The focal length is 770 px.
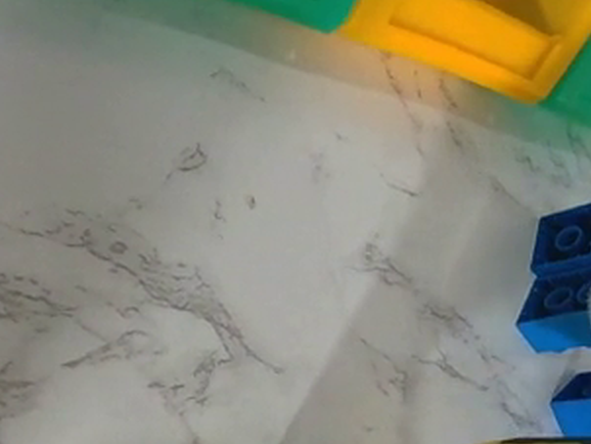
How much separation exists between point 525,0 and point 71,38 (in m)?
0.213

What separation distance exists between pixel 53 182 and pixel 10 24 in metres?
0.051

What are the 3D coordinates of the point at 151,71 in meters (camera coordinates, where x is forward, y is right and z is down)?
(0.261, -0.049, -0.051)

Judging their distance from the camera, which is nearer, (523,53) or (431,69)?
(523,53)

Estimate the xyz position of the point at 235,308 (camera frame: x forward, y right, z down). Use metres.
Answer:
(0.258, -0.020, 0.029)

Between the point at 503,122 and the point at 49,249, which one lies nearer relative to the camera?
the point at 49,249

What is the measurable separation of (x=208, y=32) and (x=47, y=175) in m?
0.089

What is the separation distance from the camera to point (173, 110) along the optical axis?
0.263 m

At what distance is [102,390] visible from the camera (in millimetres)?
219

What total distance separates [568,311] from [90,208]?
21.4 centimetres

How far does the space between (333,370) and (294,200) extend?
64 mm

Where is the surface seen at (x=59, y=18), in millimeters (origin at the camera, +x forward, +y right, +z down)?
(243, -75, -64)

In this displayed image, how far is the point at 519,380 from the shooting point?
0.348m

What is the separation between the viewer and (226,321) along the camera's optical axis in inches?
9.99

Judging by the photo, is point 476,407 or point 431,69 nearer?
point 476,407

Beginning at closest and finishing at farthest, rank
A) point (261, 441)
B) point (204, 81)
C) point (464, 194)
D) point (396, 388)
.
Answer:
point (261, 441) → point (204, 81) → point (396, 388) → point (464, 194)

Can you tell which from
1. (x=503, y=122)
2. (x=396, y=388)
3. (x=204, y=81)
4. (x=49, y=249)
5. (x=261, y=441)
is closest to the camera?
(x=49, y=249)

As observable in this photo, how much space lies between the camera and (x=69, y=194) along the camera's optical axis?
22.9 centimetres

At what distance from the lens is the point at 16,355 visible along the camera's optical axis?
0.672 feet

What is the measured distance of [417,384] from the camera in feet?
1.001

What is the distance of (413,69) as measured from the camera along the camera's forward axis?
0.355m

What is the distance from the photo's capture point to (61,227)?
0.224 meters

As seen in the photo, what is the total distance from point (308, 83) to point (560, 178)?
170mm
